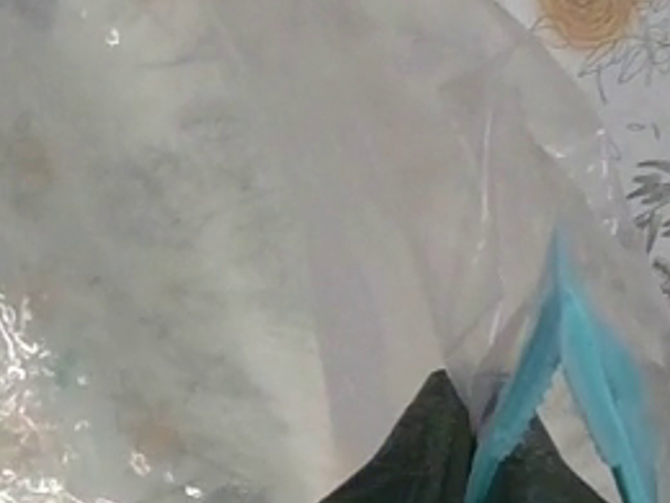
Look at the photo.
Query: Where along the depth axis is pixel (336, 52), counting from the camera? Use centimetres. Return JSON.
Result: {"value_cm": 35.3}
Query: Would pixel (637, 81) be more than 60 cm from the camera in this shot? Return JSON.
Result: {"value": false}
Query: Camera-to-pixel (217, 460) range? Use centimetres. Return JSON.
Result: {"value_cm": 35.1}
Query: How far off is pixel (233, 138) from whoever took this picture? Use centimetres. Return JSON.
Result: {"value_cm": 34.6}
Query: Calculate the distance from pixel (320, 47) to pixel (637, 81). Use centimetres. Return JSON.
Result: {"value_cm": 12.4}
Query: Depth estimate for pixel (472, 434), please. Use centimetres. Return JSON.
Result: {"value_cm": 11.7}
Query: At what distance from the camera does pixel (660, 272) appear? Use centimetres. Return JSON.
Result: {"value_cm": 40.7}
